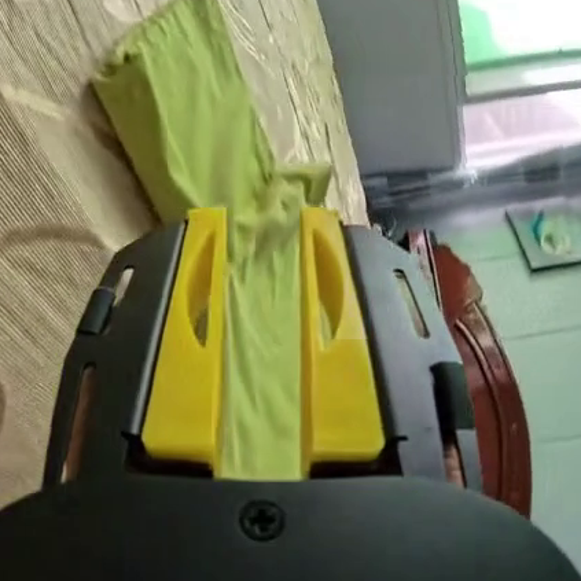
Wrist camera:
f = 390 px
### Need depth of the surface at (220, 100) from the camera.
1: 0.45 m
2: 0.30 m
1: 0.45 m

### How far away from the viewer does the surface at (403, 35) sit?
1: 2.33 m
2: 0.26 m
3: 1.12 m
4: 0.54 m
1: 2.33 m

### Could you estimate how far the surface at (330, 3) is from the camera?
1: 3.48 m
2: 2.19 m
2: 2.19 m

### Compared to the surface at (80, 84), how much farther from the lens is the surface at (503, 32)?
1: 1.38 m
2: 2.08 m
2: 2.08 m

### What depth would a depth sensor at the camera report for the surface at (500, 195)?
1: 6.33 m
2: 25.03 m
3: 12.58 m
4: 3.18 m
4: 3.18 m

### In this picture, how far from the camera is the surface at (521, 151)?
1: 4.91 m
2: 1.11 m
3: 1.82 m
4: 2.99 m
4: 2.99 m

